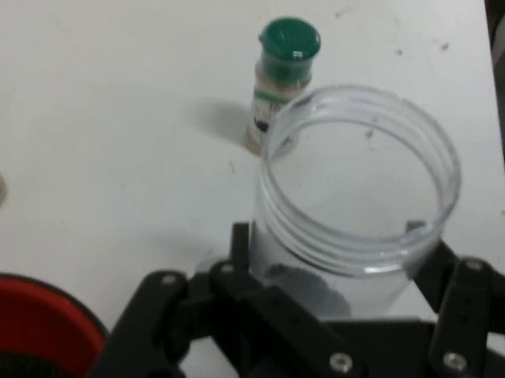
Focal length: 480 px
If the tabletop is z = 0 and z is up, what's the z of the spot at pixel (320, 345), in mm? 196
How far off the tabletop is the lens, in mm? 294
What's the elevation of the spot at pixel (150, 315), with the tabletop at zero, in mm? 175
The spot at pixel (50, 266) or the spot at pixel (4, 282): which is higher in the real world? spot at pixel (4, 282)
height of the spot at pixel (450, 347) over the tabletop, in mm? 195
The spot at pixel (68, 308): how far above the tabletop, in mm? 59
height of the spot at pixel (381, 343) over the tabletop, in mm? 186
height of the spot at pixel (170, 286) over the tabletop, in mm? 165
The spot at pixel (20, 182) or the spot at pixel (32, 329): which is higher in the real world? spot at pixel (32, 329)
